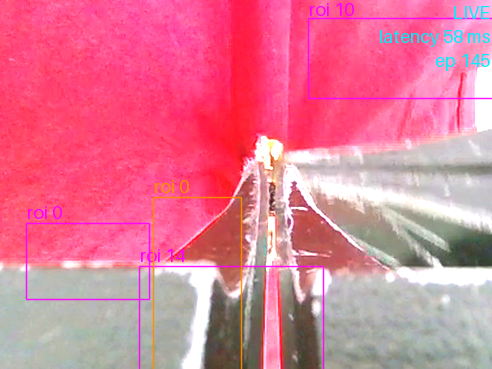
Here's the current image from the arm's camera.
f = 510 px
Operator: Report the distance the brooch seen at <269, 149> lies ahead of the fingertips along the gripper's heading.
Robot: around 1.6 cm
